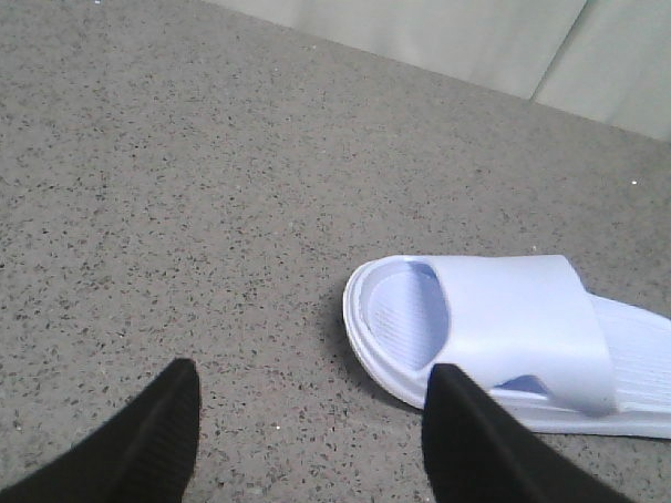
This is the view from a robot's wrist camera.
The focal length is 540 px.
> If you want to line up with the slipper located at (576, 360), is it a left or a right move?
Easy: right.
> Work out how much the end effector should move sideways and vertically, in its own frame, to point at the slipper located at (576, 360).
In the tool frame, pointing the fingers straight at the slipper located at (576, 360) calls for a shift of 0.126 m to the right and 0.072 m down.
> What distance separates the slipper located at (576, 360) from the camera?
The slipper located at (576, 360) sits about 0.263 m away.
